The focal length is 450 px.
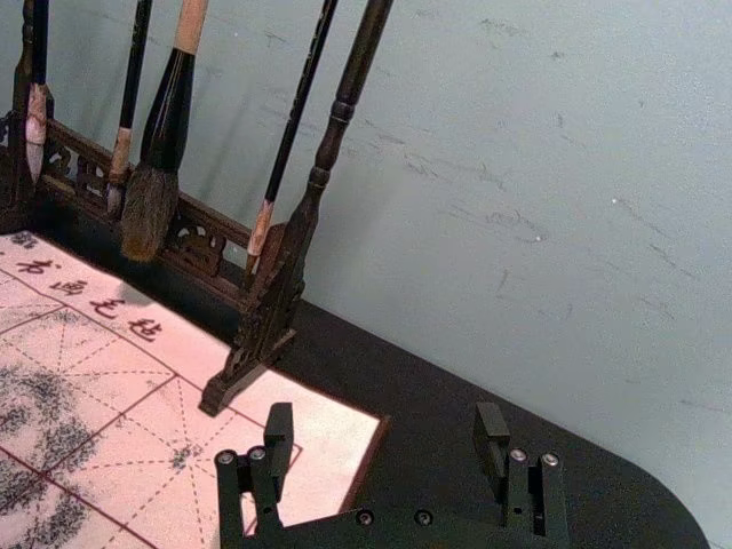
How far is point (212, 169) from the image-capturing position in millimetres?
444

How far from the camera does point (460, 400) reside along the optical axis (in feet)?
1.321

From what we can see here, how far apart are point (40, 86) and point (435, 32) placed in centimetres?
29.7

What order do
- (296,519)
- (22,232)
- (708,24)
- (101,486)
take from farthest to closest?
(22,232), (708,24), (296,519), (101,486)

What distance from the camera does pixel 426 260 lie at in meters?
0.413

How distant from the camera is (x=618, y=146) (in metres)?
0.343

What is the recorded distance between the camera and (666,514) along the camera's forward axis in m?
0.361

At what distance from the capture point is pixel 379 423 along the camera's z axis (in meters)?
0.333

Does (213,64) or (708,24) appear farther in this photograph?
(213,64)

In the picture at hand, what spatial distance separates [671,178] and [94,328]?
1.452 feet

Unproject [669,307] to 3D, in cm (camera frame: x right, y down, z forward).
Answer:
(25.3, 2.7, 36.9)

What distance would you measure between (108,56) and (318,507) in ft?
1.486

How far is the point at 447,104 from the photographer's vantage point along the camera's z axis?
36.8 cm

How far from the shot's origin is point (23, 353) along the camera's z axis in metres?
0.282

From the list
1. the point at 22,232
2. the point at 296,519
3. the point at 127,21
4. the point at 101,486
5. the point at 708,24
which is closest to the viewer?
the point at 101,486

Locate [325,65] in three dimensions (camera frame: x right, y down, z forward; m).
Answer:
(-0.032, -0.179, 0.384)

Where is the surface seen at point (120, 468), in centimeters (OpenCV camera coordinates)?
(-13.1, 10.5, 24.2)

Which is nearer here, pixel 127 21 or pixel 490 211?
pixel 490 211

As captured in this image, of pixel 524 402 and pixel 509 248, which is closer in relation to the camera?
pixel 509 248

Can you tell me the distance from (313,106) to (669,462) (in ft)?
1.498

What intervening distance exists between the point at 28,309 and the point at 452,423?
1.084 feet

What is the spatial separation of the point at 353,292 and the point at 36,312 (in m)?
0.256

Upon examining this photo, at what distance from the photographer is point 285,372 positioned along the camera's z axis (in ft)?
1.173
